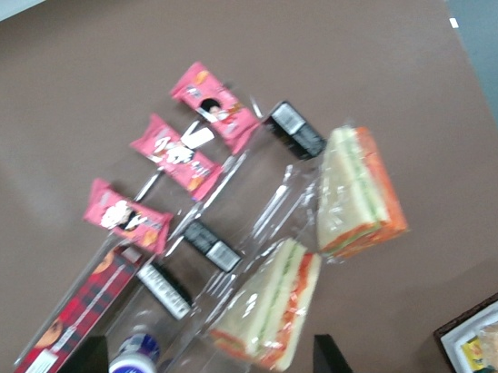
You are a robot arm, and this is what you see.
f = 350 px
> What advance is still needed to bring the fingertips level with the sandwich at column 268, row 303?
Around 17 centimetres to go.
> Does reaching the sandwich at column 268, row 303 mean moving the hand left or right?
Pretty sure it's right.
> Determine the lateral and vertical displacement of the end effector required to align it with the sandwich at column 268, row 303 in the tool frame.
Go 4 centimetres right and 5 centimetres down.
